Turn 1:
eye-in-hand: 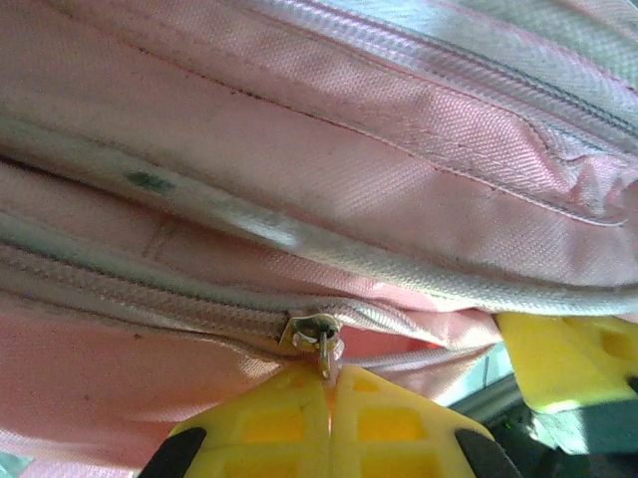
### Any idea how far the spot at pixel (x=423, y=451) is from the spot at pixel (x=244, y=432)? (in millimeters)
Roughly 29 mm in a straight line.

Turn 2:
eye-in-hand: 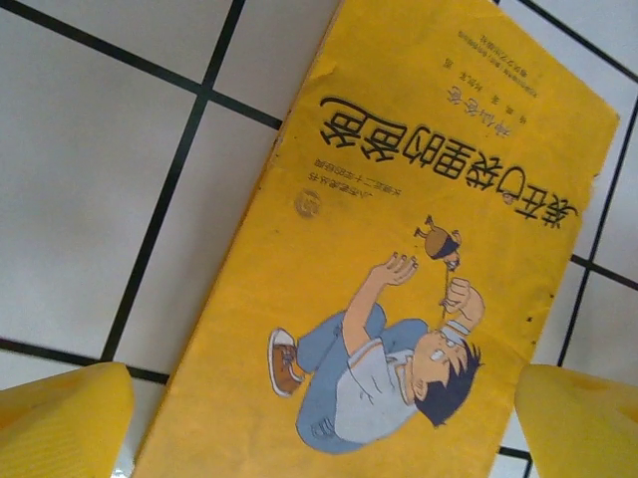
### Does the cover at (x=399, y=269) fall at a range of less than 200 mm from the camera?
Yes

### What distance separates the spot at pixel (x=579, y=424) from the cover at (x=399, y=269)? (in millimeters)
About 80 mm.

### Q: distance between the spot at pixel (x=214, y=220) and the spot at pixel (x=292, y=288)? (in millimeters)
Around 37 mm.

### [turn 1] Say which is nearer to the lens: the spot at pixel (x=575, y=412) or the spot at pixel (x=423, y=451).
The spot at pixel (x=423, y=451) is closest.

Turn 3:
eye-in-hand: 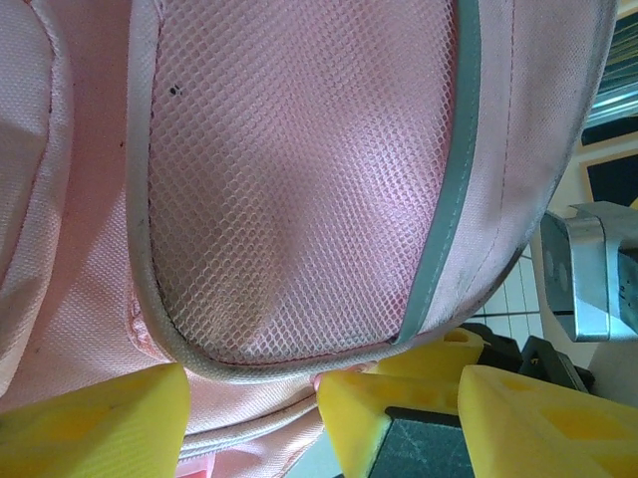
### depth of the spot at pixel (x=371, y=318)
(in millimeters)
It's roughly 108 mm from the lens.

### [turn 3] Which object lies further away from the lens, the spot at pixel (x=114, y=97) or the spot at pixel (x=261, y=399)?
The spot at pixel (x=261, y=399) is farther.

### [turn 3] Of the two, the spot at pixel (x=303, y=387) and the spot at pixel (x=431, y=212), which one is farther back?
The spot at pixel (x=303, y=387).

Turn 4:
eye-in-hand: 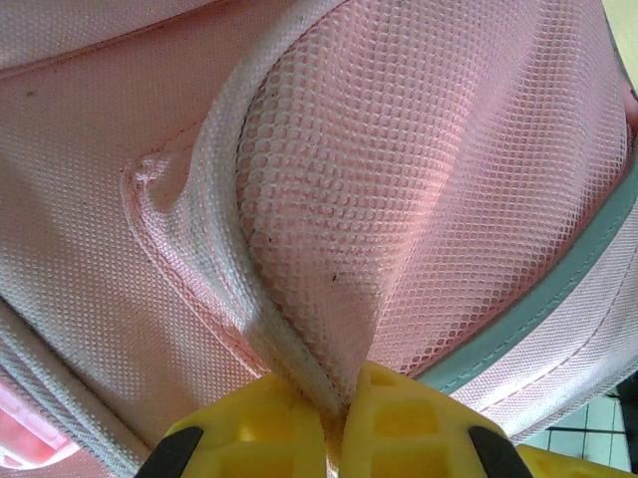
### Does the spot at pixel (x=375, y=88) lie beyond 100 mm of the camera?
No

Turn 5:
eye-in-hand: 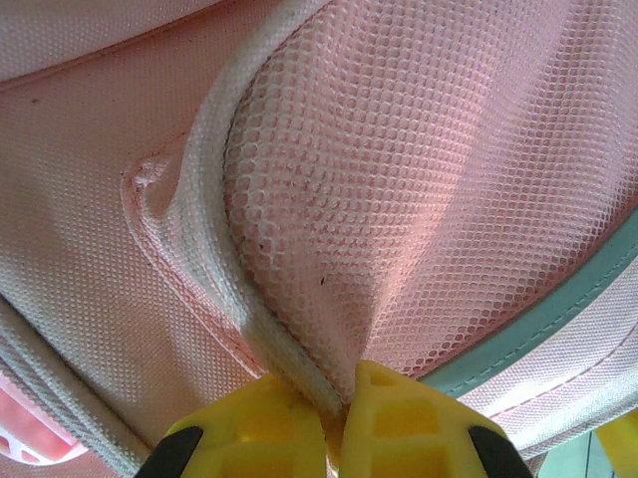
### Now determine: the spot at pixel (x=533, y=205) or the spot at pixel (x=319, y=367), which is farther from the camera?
My answer is the spot at pixel (x=533, y=205).

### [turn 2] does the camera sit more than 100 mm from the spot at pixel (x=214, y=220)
Yes

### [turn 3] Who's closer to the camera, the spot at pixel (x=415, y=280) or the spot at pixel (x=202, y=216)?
The spot at pixel (x=202, y=216).

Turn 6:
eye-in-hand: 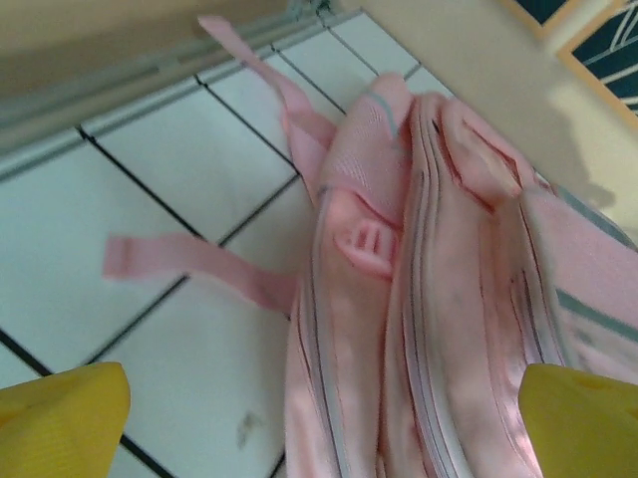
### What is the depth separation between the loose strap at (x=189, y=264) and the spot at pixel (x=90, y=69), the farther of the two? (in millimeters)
Close to 34 mm.

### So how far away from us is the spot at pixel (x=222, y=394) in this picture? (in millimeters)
Somewhere near 197 mm.

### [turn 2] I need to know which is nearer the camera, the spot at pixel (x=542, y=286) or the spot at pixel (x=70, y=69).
The spot at pixel (x=70, y=69) is nearer.

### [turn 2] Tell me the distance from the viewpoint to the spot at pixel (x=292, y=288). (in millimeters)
The camera is 132 mm from the spot at pixel (x=292, y=288).

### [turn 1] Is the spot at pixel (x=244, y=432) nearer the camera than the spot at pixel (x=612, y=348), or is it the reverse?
That's the spot at pixel (x=244, y=432).

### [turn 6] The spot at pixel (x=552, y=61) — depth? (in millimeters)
About 434 mm.

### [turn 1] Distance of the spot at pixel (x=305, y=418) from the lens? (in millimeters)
68 mm, roughly.

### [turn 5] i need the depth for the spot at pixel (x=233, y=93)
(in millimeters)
Depth: 71 mm.

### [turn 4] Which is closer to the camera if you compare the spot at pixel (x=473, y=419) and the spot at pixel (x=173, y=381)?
The spot at pixel (x=473, y=419) is closest.

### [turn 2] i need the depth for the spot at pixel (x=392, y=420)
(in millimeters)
Its depth is about 150 mm.

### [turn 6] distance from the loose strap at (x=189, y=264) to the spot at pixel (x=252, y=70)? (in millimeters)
194 mm or so.

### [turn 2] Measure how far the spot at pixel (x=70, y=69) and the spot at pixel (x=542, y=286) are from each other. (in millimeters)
199 mm

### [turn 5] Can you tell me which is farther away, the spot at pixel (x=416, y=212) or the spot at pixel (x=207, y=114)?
My answer is the spot at pixel (x=416, y=212).

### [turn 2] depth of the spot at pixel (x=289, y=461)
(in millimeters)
135 mm.

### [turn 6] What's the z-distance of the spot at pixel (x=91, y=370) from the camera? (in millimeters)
About 85 mm from the camera.

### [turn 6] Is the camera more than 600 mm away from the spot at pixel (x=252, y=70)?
No

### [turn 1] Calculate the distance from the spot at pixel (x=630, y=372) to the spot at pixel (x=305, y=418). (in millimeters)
About 103 mm apart.

